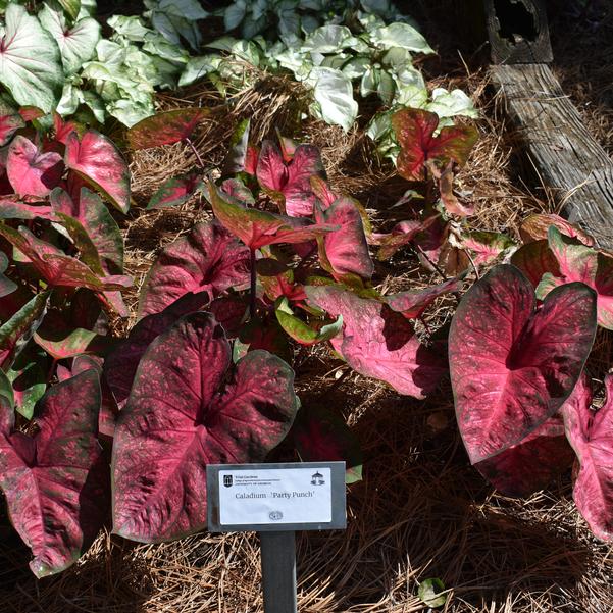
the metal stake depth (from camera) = 119 centimeters
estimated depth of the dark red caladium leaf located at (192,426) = 121 centimeters
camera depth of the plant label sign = 114 centimeters
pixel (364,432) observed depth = 144 centimeters
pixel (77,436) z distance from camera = 119 centimeters
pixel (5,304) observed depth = 141 centimeters
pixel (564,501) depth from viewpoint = 139 centimeters
